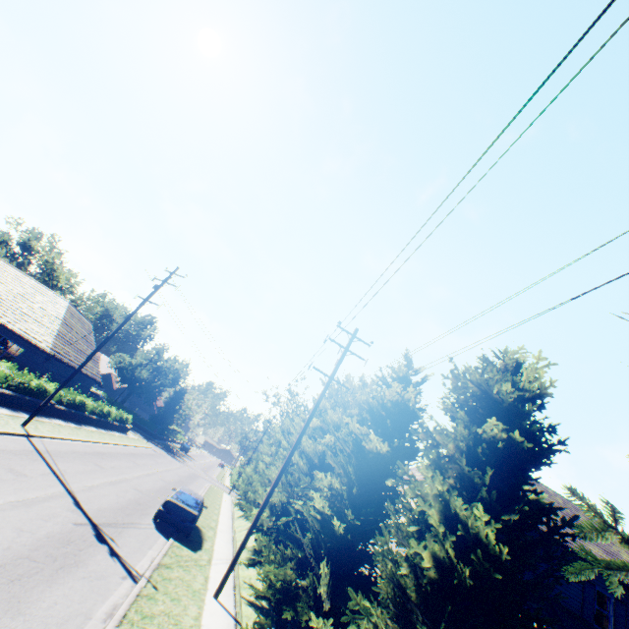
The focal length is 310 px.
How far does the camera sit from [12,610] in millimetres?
5758

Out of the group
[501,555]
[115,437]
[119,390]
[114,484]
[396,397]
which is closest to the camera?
[501,555]

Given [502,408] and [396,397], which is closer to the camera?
[502,408]

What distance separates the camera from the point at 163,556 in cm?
1145

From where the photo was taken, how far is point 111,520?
12.1 m

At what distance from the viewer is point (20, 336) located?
22.9m

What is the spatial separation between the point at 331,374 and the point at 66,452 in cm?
1498

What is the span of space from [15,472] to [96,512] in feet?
10.3

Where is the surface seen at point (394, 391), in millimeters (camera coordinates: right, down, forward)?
(3048, 2936, 11969)

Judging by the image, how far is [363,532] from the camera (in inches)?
376

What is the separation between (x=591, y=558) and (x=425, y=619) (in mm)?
3489

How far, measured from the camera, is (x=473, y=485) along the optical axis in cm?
577

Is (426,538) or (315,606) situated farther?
(315,606)

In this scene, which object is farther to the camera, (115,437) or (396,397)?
(115,437)

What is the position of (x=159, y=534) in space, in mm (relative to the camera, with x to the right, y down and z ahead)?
(-6756, 9587, 13727)

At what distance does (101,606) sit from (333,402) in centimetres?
1733

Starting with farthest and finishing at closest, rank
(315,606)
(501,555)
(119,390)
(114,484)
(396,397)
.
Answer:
(119,390), (114,484), (396,397), (315,606), (501,555)

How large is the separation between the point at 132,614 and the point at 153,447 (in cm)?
3995

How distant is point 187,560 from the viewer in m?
12.4

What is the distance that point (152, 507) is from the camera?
16.7m

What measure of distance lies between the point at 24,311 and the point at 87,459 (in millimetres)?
15470

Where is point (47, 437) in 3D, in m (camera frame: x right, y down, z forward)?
(-14.70, 6.80, 17.33)

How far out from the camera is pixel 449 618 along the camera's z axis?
537 centimetres
